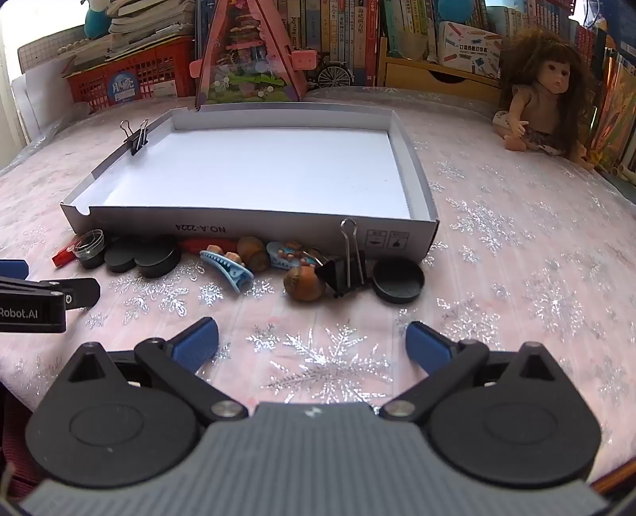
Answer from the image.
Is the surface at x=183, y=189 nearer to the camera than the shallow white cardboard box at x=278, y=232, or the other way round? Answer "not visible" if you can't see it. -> the shallow white cardboard box at x=278, y=232
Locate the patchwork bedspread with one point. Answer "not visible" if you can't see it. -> not visible
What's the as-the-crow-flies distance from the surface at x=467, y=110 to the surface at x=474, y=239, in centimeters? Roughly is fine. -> around 38 cm
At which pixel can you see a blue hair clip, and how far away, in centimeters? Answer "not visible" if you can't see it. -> x=227, y=270, 17 cm
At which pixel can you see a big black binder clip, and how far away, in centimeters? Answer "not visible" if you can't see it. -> x=342, y=270, 17 cm
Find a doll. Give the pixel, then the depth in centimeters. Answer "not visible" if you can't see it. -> x=545, y=103, 34 cm
